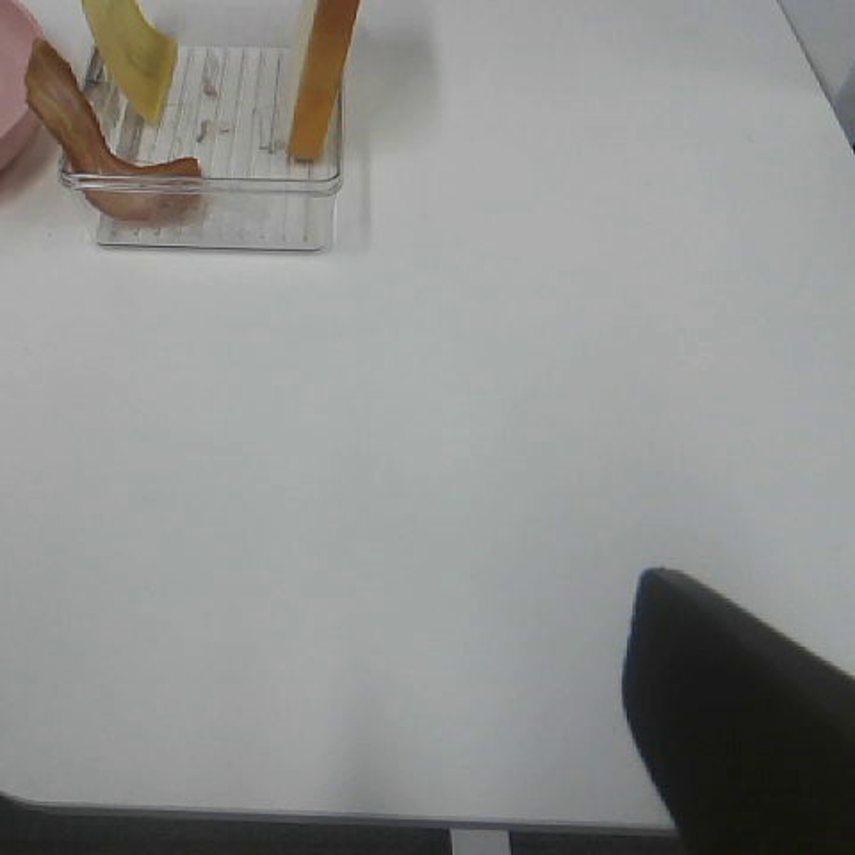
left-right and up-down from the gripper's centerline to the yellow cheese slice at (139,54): 8.0 cm left; 7.2 cm up
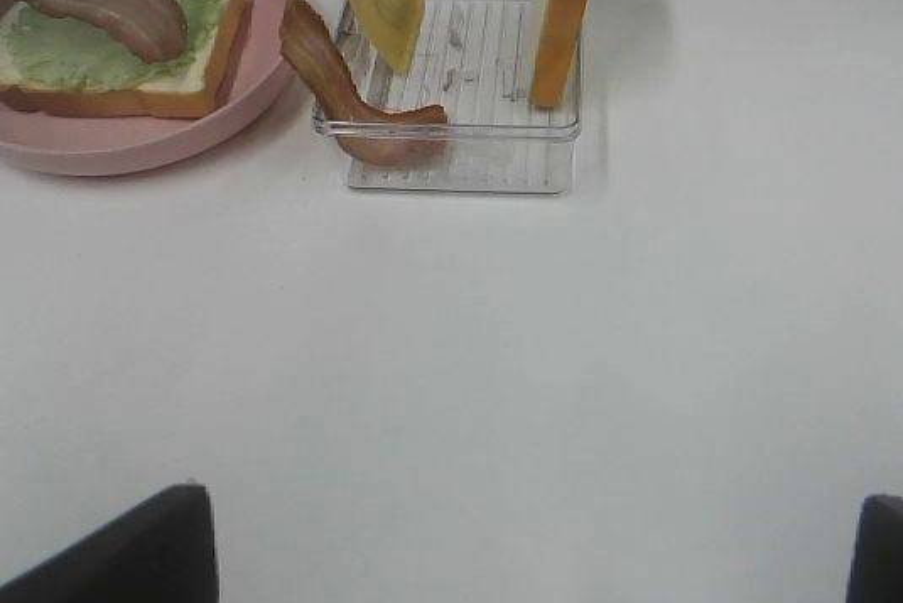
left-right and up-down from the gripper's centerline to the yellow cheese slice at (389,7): 8.0 cm left; 7.2 cm up
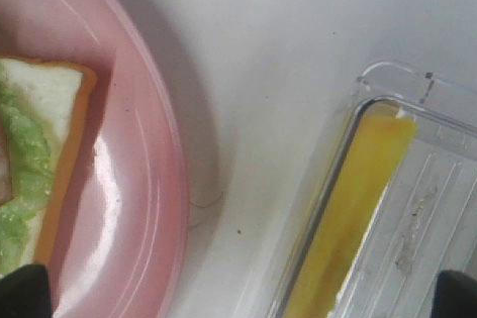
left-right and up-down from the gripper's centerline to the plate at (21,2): 7.6 cm left; 6.5 cm up
